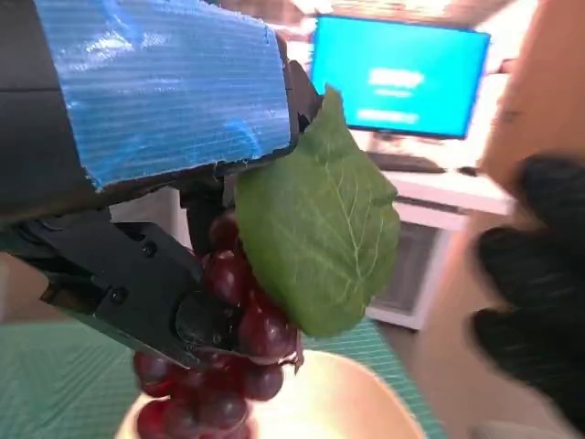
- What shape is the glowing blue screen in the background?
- Rectangular
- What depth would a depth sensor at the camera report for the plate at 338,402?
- 33.4 cm.
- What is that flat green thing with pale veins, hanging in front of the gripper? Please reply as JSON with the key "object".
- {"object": "leaf"}
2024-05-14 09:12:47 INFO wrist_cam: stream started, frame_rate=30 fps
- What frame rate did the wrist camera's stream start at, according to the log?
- 30 fps
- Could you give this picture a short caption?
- Robot gripper holding red grapes
